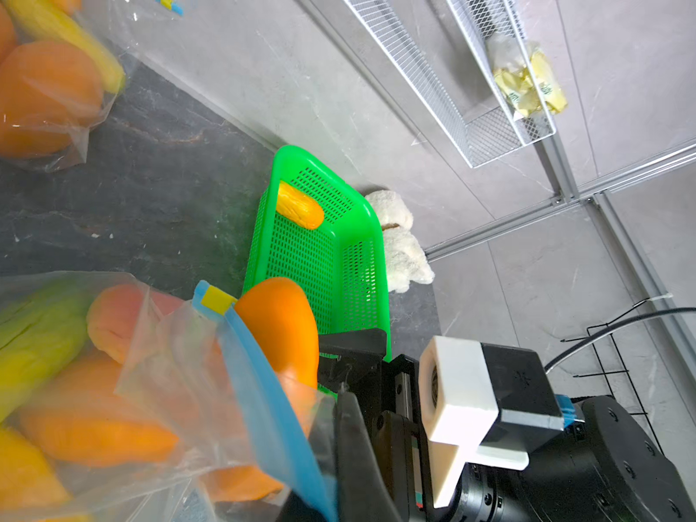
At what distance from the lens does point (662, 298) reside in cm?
64.2

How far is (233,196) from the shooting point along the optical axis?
0.46 meters

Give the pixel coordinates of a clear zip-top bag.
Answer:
[56,361]

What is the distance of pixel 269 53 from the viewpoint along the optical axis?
17.66 inches

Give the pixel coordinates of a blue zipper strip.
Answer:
(255,384)

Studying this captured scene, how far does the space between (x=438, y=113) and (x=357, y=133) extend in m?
0.20

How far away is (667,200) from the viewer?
69.0cm

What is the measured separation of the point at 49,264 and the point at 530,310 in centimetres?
96.0

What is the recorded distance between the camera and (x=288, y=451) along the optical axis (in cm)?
6.9

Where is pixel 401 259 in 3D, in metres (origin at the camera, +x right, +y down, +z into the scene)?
(0.113, -0.005, 0.626)

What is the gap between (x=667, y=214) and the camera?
685 mm

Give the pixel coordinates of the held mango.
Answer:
(282, 326)

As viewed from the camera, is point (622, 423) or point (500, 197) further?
point (500, 197)

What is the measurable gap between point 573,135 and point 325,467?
80.2cm

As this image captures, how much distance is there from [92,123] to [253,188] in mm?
243

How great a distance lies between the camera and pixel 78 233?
0.30 m

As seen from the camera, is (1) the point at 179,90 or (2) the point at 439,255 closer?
(1) the point at 179,90

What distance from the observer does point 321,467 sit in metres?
0.07

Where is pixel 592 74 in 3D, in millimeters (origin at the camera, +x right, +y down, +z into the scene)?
(427, -307, 514)

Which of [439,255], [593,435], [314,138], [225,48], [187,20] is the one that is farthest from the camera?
[439,255]
